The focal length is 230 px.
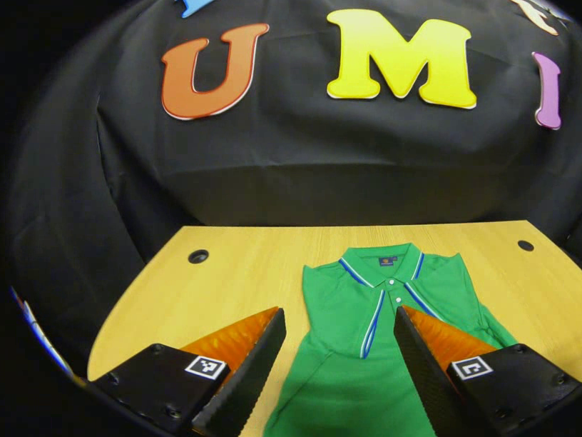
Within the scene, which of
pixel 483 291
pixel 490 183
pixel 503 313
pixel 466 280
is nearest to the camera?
pixel 503 313

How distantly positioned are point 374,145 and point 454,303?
37.1cm

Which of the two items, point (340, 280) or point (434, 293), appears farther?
point (340, 280)

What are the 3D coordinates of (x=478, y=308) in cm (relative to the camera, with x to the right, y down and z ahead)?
(27.2, 15.9, 23.2)

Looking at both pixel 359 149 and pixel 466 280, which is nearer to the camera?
pixel 466 280

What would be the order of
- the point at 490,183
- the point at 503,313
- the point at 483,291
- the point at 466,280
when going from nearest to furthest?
the point at 503,313 → the point at 483,291 → the point at 466,280 → the point at 490,183

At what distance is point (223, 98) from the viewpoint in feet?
1.434

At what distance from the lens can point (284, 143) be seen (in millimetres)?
463

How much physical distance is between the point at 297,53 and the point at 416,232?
0.531 meters

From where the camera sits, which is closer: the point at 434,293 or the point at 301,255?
the point at 434,293

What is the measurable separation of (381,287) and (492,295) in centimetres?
19.7

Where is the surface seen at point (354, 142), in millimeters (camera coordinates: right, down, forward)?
(123, -179, 432)

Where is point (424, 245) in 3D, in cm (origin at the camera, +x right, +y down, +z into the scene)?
(27.3, 6.6, 40.9)

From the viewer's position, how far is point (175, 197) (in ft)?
1.922

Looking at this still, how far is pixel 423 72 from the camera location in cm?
32.1

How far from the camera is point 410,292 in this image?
0.969ft

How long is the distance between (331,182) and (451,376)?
467 mm

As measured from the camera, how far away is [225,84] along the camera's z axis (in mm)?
421

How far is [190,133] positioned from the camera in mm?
487

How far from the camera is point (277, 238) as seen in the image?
50.8cm

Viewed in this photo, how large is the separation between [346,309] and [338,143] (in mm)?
355

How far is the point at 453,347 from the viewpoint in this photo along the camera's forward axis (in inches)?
2.74

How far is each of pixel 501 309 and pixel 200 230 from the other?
692 mm
